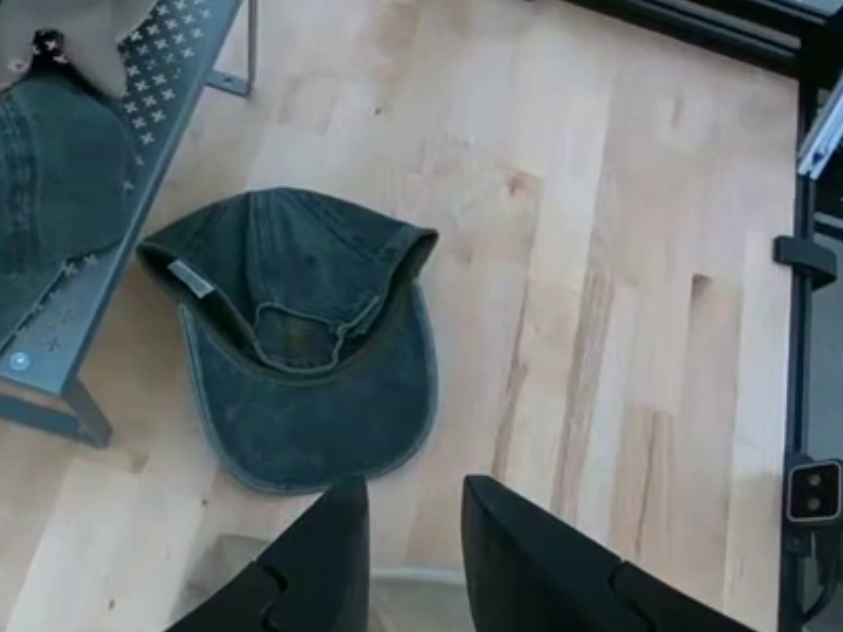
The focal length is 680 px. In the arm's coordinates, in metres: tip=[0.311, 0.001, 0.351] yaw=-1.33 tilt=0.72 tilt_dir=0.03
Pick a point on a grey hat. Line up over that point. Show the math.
Grey hat: at (286, 268)
Going straight down, the gripper lands at: (267, 596)
Error right in the image: about 0.004 m
Error up in the image: about 0.229 m
Image right, in the arm's axes = (cos(yaw), sin(yaw)) = (cos(-1.33), sin(-1.33)) = (0.238, -0.971)
Image up, in the arm's axes = (-sin(yaw), cos(yaw)) = (0.971, 0.238)
Move = error right * image right + error up * image up = 0.004 * (0.238, -0.971) + 0.229 * (0.971, 0.238) = (0.223, 0.051) m
New position = tip + move = (0.311, 0.001) + (0.223, 0.051) = (0.534, 0.052) m
Length of the move = sqrt(0.223^2 + 0.051^2) = 0.229 m
Lined up before moving (within 0.02 m)? 0.229 >= 0.02, so no
